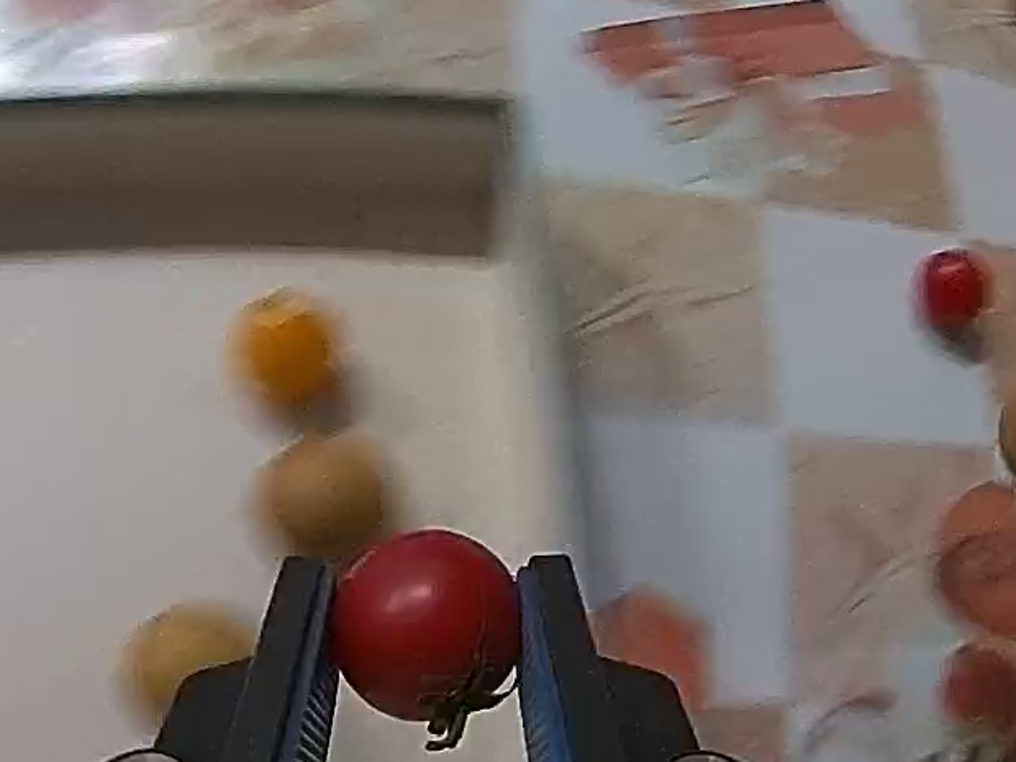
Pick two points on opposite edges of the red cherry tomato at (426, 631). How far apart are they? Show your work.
Real size ≈ 2.3 cm
Edges: (426, 528), (426, 725)
Size in the image = 725 − 528 = 197 px
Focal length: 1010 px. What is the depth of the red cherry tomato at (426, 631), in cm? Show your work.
Depth = focal length × real size ÷ size in the image = 1010 × 2.3 ÷ 197 = 11.8 cm
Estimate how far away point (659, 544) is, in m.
0.21
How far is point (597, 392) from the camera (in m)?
0.23
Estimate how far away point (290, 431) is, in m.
0.21
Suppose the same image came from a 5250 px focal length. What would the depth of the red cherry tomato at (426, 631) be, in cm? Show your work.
Depth = focal length × real size ÷ size in the image = 5250 × 2.3 ÷ 197 = 61.3 cm
